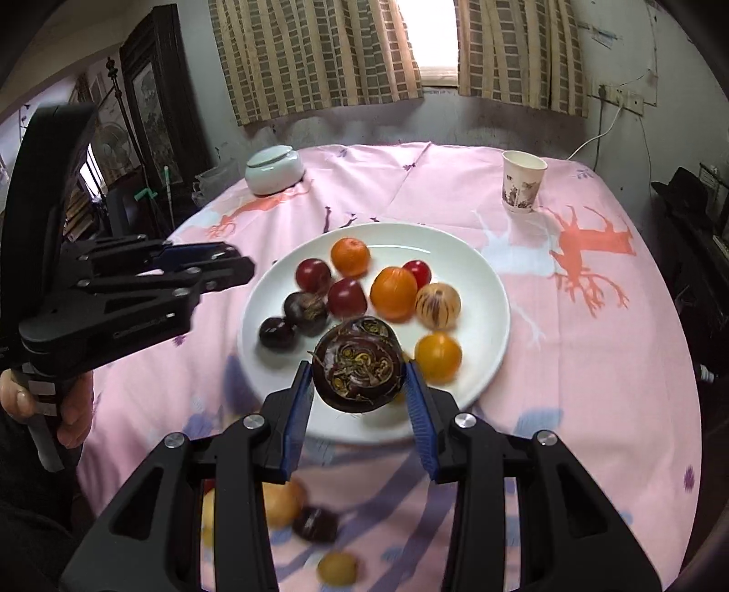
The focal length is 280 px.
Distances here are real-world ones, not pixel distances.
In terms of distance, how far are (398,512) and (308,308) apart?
0.189 meters

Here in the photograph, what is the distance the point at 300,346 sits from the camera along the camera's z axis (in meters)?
0.261

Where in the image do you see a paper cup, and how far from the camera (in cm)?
(522, 181), 32.6 cm

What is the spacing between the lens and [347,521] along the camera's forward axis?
15.2 cm

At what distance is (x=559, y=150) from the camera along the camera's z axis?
76.7 cm

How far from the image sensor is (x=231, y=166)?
41.43 inches

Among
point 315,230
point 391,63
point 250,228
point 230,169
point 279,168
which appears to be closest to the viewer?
point 315,230

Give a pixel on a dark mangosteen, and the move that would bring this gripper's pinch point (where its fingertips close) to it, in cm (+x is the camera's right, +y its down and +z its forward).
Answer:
(359, 370), offset (-0.2, -0.8, -2.1)

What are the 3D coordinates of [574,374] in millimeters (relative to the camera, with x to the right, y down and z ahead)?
(185, 66, 184)

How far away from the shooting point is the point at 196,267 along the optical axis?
137 mm

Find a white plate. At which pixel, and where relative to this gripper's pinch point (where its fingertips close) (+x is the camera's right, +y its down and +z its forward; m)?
(483, 292), offset (0.116, -0.042, 0.120)

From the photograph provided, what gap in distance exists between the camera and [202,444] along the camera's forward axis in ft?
0.209

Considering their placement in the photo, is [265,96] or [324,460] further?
[265,96]

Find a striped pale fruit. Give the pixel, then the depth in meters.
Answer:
(438,305), 0.228 meters

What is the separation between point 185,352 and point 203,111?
1657 mm

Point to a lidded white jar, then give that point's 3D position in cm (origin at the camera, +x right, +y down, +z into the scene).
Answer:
(274, 170), at (-18.1, -26.9, 52.9)

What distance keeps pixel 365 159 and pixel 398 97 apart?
499 millimetres

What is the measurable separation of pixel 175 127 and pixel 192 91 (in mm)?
251

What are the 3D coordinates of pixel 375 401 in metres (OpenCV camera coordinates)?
(0.006, 0.042, 0.108)

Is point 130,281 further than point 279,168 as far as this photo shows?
No

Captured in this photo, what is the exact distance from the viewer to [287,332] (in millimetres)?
250

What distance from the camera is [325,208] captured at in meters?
0.446
